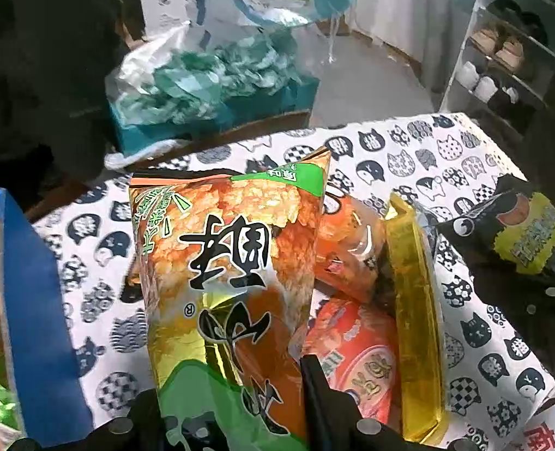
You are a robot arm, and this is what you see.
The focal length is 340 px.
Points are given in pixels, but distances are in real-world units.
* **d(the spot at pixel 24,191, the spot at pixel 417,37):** 1752 mm.
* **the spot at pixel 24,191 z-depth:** 602 mm.
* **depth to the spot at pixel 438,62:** 1265 mm.
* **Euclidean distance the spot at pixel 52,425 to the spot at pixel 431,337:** 265 mm.
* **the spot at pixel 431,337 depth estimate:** 221 mm.
